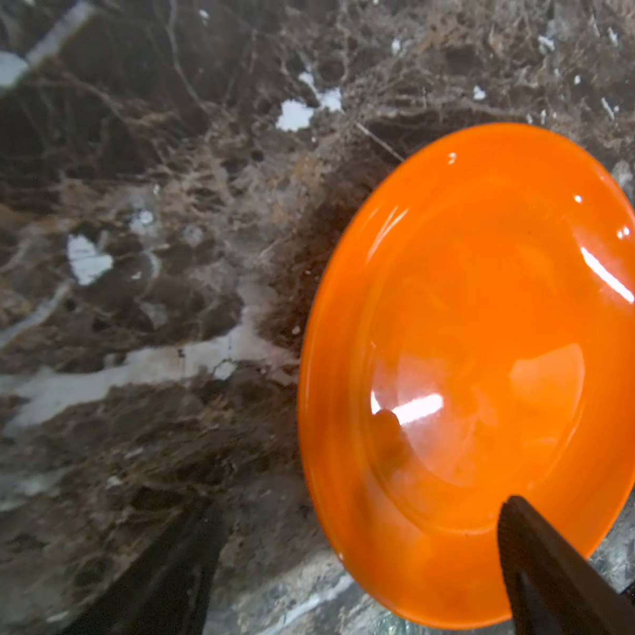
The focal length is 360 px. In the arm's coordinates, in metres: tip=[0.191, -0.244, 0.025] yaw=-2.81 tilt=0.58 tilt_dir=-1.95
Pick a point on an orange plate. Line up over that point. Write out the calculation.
Orange plate: pixel (480, 351)
Spot straight below the gripper: (349, 516)
Offset right in the image ≈ 0.055 m
Offset up in the image ≈ 0.038 m
Image right, in the arm's axes = (cos(yaw), sin(yaw)) = (cos(-2.81), sin(-2.81)) = (-0.946, -0.326)
Image up, in the arm's axes = (-sin(yaw), cos(yaw)) = (0.326, -0.946)
Move = offset right · image right + offset up · image up = 0.055 · (-0.946, -0.326) + 0.038 · (0.326, -0.946) = (-0.040, -0.054) m
New position = tip + move = (0.191, -0.244) + (-0.040, -0.054) = (0.151, -0.298) m
Length of the move = √((-0.040)² + (-0.054)²) = 0.067 m
Lined up already (within 0.02 m)? 0.067 ≥ 0.02, so no
